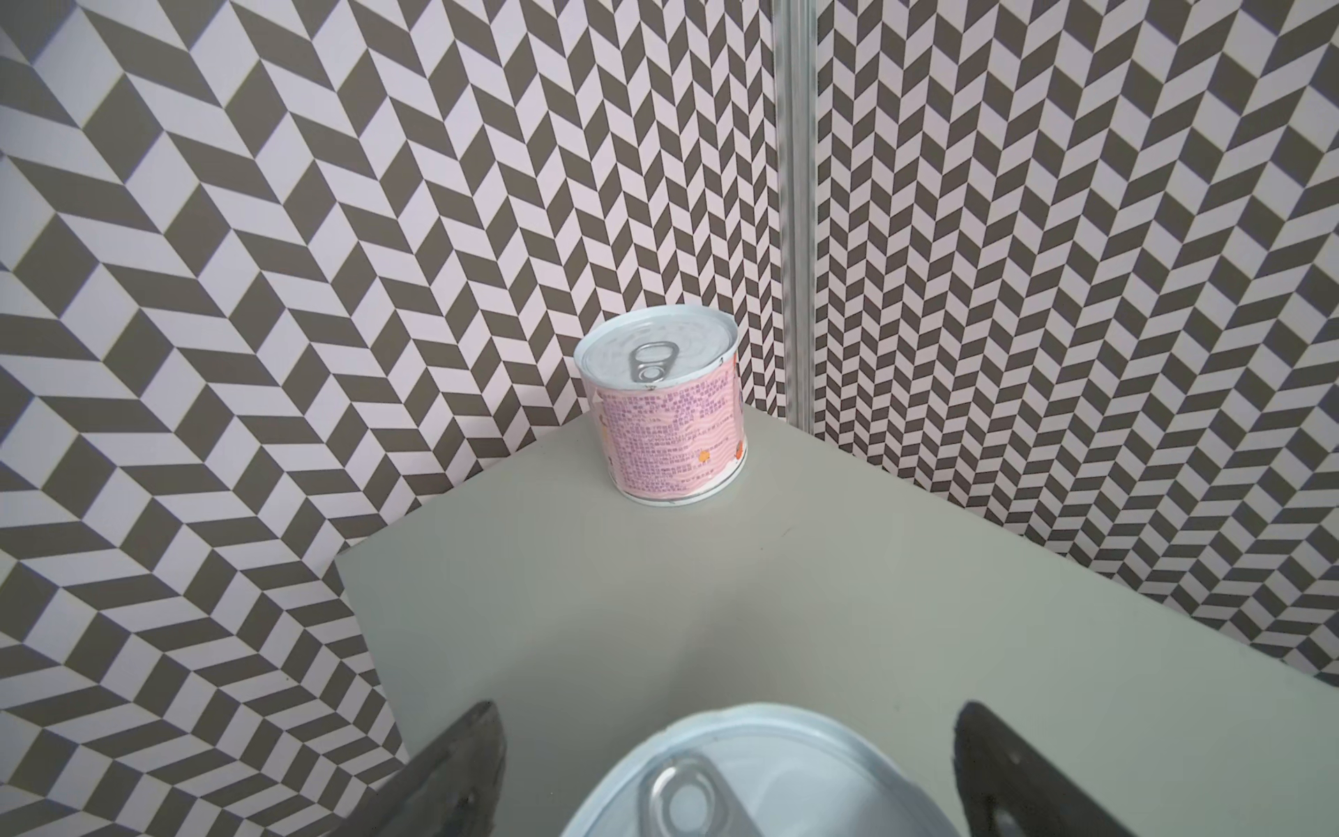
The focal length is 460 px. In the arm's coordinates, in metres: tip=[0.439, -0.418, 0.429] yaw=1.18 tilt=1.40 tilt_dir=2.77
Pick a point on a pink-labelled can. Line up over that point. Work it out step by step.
Pink-labelled can: pixel (657, 358)
Going straight down, the gripper lands at: (716, 726)
Gap right in the picture ≈ -0.022 m
Gap up in the picture ≈ 0.142 m
Picture right, in the arm's axes = (cos(yaw), sin(yaw)) = (cos(1.18), sin(1.18)) = (0.381, 0.925)
Picture up, in the arm's axes = (-sin(yaw), cos(yaw)) = (-0.925, 0.381)
Move = gap right × picture right + gap up × picture up = -0.022 × (0.381, 0.925) + 0.142 × (-0.925, 0.381) = (-0.140, 0.034) m
Target = tip + move = (0.439, -0.418) + (-0.140, 0.034) = (0.299, -0.384) m
Length of the move = √((-0.140)² + 0.034²) = 0.144 m
Lined up before moving (within 0.02 m)? 0.144 ≥ 0.02, so no
